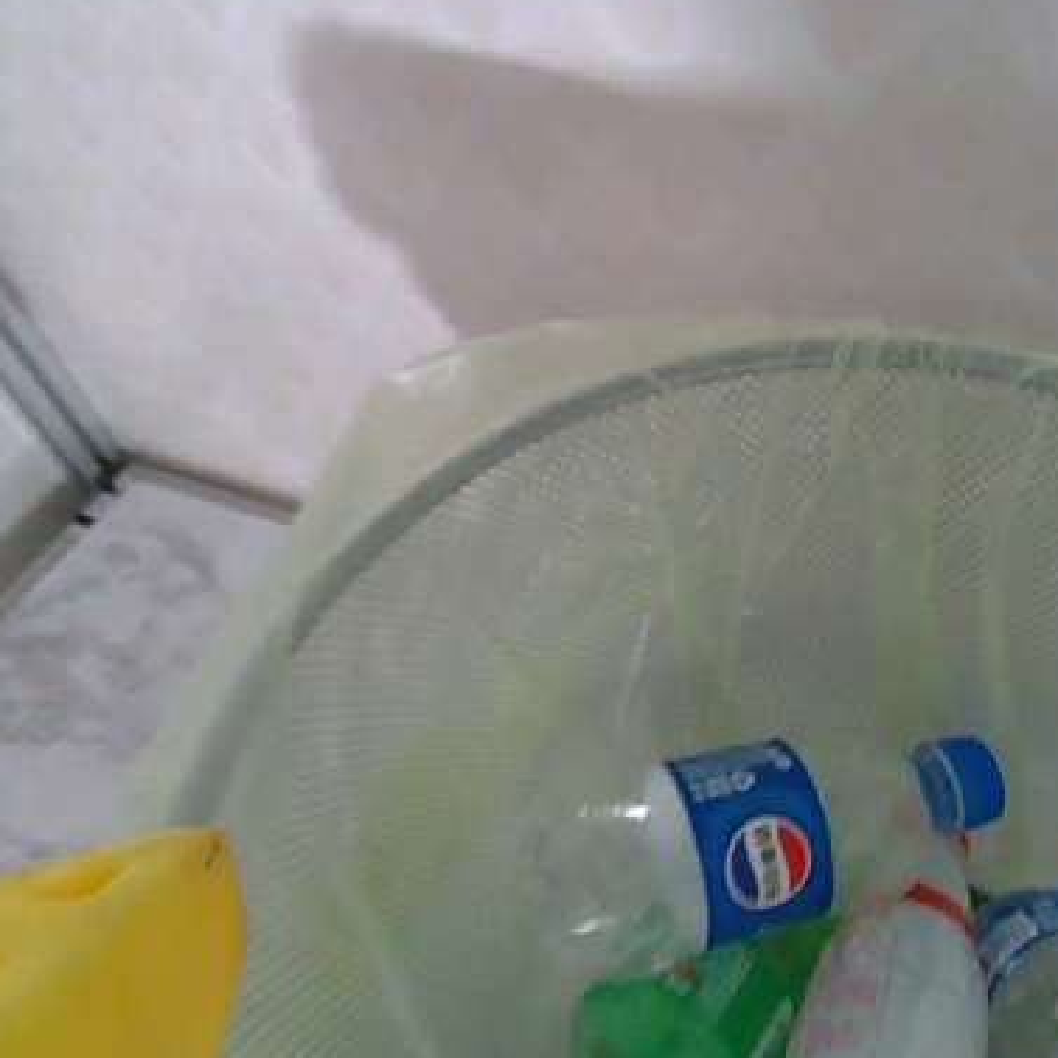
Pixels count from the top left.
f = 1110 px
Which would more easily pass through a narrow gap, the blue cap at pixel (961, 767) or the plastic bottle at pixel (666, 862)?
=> the blue cap
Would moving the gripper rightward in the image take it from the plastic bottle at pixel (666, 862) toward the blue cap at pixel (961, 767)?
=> yes
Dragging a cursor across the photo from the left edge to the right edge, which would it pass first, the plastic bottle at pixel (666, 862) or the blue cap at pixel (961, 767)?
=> the plastic bottle
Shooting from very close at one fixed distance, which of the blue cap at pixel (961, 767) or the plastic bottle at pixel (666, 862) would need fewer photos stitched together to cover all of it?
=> the blue cap
